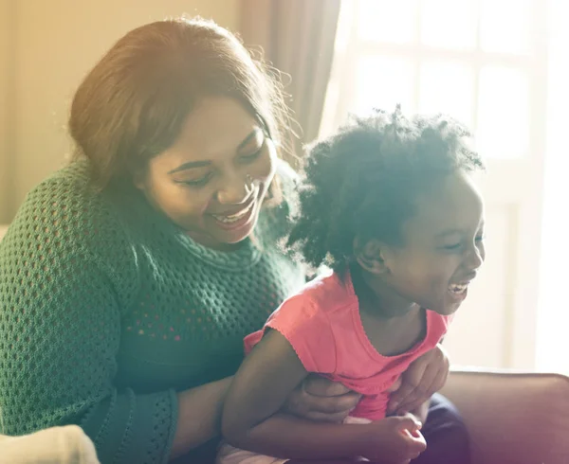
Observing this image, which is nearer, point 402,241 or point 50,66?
point 402,241

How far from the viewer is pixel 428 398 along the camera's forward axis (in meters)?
1.11

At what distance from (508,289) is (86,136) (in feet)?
6.56

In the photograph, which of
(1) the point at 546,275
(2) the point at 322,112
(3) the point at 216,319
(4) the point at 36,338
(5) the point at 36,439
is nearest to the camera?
(5) the point at 36,439

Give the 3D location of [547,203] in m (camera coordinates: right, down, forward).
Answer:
(1.04, -0.11, 2.45)

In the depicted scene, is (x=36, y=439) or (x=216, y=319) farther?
(x=216, y=319)

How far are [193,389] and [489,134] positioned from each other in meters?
1.90

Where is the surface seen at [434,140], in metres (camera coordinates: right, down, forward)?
(0.23, -0.14, 0.94)

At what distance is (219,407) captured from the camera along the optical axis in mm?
1013

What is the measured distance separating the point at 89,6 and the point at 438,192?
1.58 metres

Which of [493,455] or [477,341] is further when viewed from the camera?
[477,341]

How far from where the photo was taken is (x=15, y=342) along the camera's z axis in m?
0.92

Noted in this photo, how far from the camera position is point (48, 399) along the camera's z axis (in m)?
0.92

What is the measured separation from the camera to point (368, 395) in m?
1.04

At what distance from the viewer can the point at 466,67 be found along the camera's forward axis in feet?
8.14

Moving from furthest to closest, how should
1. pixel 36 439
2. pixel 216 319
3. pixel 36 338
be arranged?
pixel 216 319 > pixel 36 338 > pixel 36 439

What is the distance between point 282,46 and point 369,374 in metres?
1.28

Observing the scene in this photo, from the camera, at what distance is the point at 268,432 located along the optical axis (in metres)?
0.95

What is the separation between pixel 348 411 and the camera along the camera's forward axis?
1.02m

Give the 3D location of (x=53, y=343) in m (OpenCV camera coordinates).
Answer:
(-0.34, 0.16, 0.91)

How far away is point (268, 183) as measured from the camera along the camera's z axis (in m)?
1.11

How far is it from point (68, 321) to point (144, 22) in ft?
4.75

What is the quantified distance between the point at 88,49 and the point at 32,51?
179 mm
